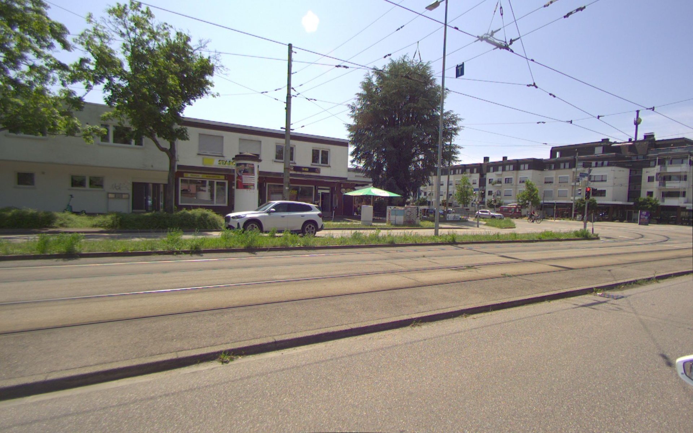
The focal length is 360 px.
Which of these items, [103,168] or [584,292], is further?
[103,168]

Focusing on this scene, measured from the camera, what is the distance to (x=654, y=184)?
64.9 metres

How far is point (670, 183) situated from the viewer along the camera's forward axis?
62.8m

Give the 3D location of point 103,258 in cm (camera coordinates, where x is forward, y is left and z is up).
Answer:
(830, 575, -88)

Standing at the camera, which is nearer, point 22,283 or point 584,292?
point 22,283

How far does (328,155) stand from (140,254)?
23468 mm

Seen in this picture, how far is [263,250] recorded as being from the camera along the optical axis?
34.2ft

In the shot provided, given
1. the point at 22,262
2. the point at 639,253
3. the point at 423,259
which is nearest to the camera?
the point at 22,262

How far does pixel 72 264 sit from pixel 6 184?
2133 cm

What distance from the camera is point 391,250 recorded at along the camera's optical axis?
38.0ft

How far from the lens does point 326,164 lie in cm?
3121

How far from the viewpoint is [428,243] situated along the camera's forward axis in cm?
1403

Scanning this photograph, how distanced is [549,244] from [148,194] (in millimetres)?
26178

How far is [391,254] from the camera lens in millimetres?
10875

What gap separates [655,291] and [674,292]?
360 millimetres

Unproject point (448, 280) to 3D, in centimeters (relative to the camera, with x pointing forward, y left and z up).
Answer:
(737, -206, -123)

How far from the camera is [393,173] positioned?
43.0 meters

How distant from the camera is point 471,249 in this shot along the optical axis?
12.7 metres

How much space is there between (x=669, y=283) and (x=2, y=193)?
105 ft

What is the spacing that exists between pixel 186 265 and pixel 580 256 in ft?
39.9

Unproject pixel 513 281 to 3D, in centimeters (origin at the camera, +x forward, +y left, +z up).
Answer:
(744, -343, -127)

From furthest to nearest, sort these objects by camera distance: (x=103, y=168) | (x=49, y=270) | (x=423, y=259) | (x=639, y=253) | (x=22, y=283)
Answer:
1. (x=103, y=168)
2. (x=639, y=253)
3. (x=423, y=259)
4. (x=49, y=270)
5. (x=22, y=283)

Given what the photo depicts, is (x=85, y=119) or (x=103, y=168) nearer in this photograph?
(x=85, y=119)
